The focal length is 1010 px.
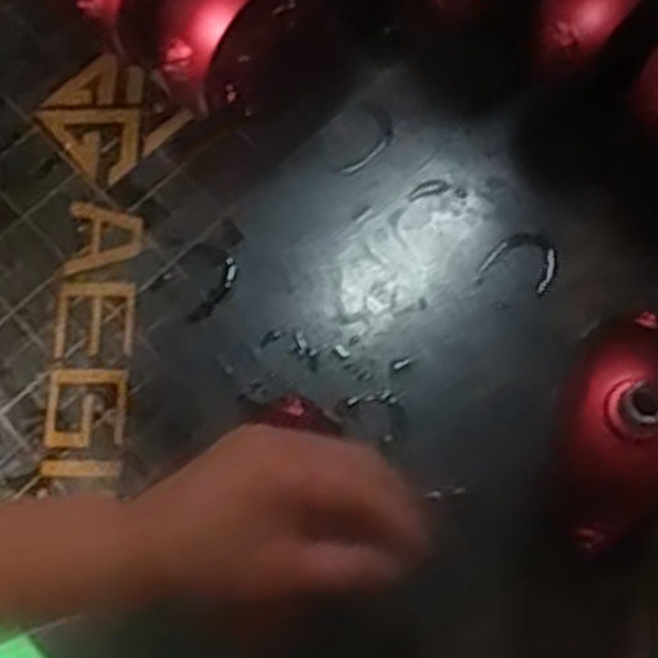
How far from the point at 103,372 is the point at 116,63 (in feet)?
0.78

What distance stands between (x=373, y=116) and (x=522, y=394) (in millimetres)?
228

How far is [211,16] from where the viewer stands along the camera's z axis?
62.4 centimetres

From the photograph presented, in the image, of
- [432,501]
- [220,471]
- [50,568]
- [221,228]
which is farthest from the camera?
[221,228]

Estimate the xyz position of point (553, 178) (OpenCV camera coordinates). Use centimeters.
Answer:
(15.3, -10.3, 69.5)

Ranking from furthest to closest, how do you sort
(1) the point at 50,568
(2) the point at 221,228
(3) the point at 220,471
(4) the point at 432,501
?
(2) the point at 221,228, (4) the point at 432,501, (3) the point at 220,471, (1) the point at 50,568

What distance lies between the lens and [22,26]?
30.27 inches

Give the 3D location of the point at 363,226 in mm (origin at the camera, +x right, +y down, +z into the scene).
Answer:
(24, -71, 700)

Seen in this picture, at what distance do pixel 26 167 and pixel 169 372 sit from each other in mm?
197

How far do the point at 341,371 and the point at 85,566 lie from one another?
0.29m

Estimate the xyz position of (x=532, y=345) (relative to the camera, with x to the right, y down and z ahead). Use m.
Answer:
(0.134, 0.011, 0.670)

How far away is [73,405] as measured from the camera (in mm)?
668

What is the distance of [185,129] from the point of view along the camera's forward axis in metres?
0.73

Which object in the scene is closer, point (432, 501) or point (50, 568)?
point (50, 568)

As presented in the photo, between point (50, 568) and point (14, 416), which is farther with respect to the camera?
point (14, 416)

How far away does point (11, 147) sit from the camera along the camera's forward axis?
73.9 centimetres

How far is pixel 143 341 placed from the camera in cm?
68.2

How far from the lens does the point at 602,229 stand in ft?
2.23

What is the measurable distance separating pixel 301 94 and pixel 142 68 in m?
0.12

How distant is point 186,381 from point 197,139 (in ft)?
0.60

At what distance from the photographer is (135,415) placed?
0.67 m

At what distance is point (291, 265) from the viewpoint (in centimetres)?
69.1
